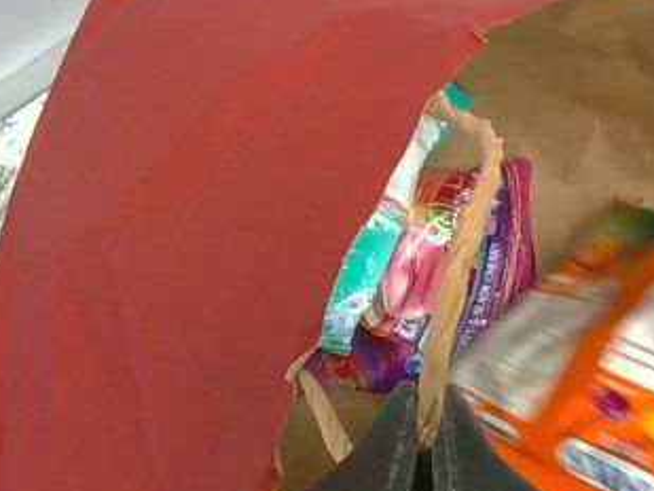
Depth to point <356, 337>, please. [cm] Point <356, 337> sits about 42.0 centimeters away.
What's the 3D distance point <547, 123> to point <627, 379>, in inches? Looks like 6.6 inches.
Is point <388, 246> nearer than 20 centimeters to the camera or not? No
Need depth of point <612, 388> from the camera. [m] Around 0.303 meters.
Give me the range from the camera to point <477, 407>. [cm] About 33.9 centimeters from the camera.
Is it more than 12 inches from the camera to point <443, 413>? No
